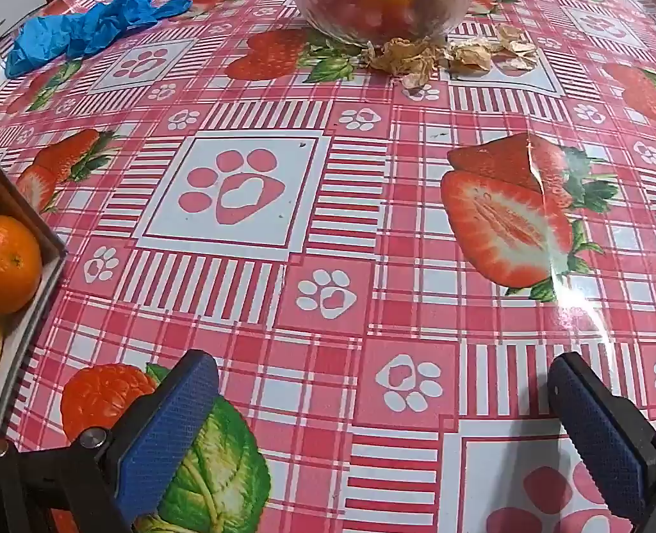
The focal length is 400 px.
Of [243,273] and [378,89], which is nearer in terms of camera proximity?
[243,273]

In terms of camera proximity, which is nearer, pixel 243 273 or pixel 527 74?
pixel 243 273

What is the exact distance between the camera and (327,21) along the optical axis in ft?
0.331

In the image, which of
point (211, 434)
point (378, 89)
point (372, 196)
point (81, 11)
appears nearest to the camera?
point (211, 434)

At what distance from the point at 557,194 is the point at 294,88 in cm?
7.1

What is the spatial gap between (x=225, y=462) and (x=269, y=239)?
39mm

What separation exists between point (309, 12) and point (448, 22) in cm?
4.2

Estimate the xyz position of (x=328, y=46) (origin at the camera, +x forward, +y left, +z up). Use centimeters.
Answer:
(11.2, 0.1, 6.9)

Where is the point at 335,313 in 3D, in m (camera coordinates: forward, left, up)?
(0.063, -0.001, -0.007)

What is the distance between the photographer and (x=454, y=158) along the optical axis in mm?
79

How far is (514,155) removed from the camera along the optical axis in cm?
7.7

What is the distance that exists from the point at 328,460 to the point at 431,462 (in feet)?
0.046

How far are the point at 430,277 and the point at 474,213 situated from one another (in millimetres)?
17

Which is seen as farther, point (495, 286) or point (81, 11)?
point (81, 11)

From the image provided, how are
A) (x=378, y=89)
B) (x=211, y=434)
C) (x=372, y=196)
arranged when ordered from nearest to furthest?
(x=211, y=434)
(x=372, y=196)
(x=378, y=89)

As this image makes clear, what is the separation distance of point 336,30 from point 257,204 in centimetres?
6.4

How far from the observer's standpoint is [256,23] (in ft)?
0.427

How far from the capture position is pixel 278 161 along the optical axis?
0.272ft

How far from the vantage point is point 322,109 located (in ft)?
0.303

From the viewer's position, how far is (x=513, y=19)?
119 millimetres

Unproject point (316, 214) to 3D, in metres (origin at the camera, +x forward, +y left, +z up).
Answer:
(0.074, 0.002, 0.010)

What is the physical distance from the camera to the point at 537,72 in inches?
3.79

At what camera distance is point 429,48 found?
97 millimetres
